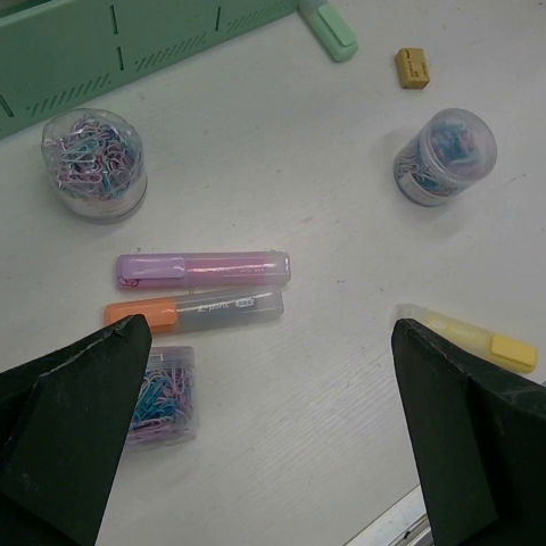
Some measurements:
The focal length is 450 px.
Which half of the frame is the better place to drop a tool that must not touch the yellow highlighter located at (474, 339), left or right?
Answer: left
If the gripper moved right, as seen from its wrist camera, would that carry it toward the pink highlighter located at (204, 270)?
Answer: no
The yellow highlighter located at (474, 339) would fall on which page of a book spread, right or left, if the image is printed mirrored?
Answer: left
